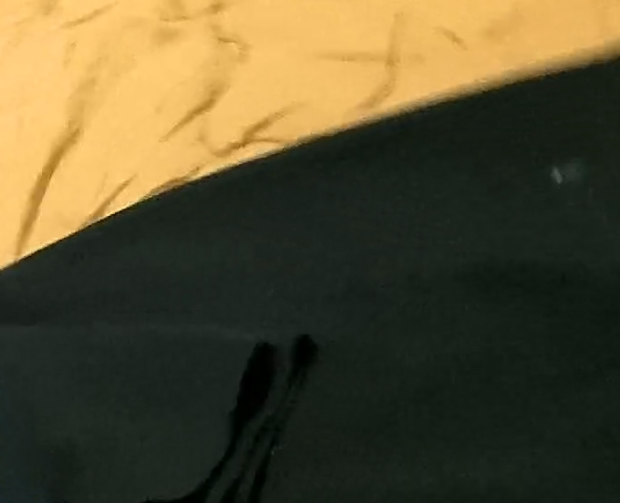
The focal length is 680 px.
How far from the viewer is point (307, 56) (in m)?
0.318

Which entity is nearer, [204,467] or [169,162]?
[204,467]

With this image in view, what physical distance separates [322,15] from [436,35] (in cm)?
7.9

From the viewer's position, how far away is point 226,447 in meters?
0.163

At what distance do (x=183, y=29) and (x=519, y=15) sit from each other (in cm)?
23.0

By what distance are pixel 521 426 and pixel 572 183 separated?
7.2 cm

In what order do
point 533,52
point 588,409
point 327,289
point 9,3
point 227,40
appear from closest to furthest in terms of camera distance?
point 588,409, point 327,289, point 533,52, point 227,40, point 9,3

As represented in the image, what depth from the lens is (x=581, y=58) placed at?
0.665 feet

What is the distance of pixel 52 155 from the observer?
0.411 m

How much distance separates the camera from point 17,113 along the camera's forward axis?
0.491m

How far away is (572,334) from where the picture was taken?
156mm

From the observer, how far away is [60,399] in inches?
7.89

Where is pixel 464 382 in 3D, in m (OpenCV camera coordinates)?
(0.039, 0.031, 0.164)

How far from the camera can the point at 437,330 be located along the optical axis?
17.8 cm

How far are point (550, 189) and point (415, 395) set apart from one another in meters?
0.070

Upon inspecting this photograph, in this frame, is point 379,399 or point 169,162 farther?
point 169,162

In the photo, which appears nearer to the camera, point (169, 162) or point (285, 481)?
point (285, 481)

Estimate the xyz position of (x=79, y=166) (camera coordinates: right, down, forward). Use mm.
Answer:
(-132, -52, 382)

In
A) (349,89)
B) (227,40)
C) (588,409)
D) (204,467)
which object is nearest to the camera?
(588,409)

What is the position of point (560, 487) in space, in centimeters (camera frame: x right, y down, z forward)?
(5.5, 4.9, 13.5)

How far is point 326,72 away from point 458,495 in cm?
21.0

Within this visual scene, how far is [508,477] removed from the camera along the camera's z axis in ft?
0.460

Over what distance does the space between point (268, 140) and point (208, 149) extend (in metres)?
0.035
